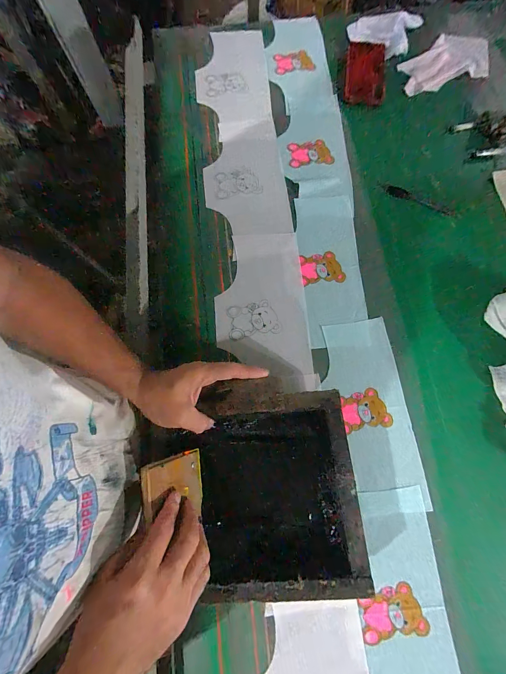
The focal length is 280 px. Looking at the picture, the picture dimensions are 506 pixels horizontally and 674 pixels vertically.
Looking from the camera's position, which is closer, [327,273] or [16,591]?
[16,591]

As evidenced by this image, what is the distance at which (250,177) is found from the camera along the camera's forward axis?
1.822 feet

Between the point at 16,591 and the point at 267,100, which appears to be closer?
the point at 16,591

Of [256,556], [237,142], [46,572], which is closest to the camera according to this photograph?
[46,572]

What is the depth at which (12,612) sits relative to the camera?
0.668 feet

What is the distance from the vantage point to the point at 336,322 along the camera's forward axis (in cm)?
47.9

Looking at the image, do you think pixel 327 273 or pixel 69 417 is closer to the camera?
pixel 69 417

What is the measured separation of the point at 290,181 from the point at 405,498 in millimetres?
571

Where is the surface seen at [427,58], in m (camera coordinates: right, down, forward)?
(0.387, -0.618, 0.632)

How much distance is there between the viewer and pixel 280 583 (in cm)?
34.3

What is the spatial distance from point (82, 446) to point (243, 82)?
2.461 ft

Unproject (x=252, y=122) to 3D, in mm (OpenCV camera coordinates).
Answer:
(-1, -450, 596)

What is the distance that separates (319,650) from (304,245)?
0.59 m

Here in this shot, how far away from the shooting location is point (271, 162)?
22.11 inches

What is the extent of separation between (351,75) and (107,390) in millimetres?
790

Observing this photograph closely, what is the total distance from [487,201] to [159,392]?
68.5 cm

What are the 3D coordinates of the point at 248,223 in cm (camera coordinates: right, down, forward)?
(-0.9, -21.0, 52.9)

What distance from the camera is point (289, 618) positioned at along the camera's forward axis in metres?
0.38

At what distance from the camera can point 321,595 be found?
334 mm

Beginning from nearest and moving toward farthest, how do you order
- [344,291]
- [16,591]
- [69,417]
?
[16,591]
[69,417]
[344,291]

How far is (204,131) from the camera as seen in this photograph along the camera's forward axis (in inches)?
21.96

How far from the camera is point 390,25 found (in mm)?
625

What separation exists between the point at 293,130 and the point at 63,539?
2.425ft
